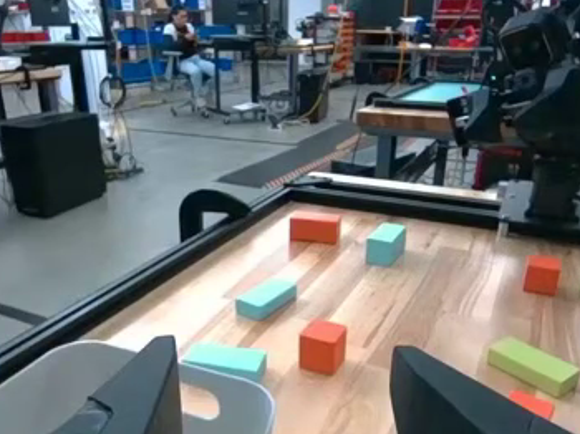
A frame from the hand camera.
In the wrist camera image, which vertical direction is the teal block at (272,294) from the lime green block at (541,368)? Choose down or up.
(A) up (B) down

(A) up

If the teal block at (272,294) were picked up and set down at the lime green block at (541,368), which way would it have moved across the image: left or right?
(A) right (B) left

(A) right

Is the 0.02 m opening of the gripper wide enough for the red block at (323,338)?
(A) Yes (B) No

(B) No

